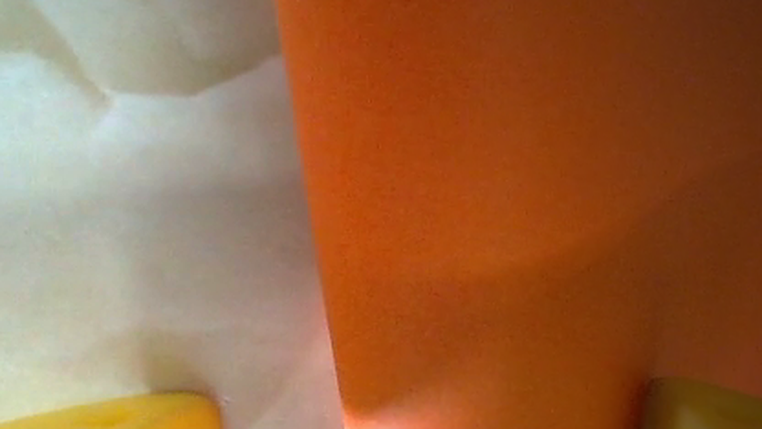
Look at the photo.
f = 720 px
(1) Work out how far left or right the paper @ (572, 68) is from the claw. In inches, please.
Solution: right: 0.6 in
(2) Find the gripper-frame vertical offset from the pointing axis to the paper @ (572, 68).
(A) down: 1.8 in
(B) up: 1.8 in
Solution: B
